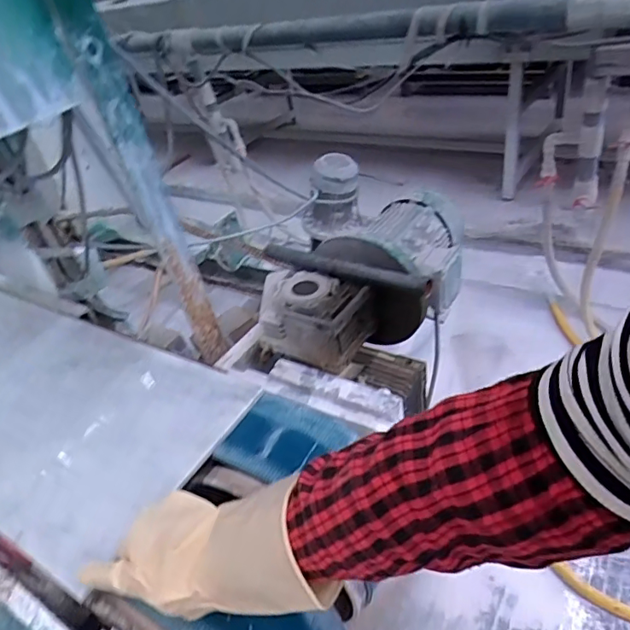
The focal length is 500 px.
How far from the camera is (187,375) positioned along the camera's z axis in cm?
72.7

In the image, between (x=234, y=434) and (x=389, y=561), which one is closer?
(x=389, y=561)

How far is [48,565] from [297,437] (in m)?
0.294

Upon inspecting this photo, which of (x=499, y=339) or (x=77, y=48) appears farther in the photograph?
(x=499, y=339)

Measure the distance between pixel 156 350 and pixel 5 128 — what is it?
1.215 ft

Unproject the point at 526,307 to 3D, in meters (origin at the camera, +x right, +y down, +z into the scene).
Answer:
(0.924, -0.032, 2.193)

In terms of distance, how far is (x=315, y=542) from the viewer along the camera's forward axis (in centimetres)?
32.7

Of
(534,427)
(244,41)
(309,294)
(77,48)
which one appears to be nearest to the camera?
(534,427)

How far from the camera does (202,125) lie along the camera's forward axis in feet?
7.988

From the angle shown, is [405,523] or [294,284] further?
[294,284]

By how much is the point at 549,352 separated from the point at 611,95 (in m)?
0.945

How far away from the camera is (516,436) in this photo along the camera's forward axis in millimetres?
241

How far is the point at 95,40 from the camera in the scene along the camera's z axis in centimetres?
53.8

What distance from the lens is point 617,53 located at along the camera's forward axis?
4.268 ft

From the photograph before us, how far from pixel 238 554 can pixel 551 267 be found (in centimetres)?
250.2

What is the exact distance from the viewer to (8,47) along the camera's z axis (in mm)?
484

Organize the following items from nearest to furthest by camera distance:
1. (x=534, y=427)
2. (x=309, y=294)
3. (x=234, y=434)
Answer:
(x=534, y=427)
(x=234, y=434)
(x=309, y=294)

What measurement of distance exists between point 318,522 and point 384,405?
1.175 ft

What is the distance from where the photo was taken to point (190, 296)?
783 mm

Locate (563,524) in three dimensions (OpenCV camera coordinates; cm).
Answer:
(11.3, 9.5, 22.8)

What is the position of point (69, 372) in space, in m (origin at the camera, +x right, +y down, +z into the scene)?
(-0.375, 0.088, 0.766)

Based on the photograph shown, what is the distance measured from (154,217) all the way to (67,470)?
1.151 ft

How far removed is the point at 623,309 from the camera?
210.0cm
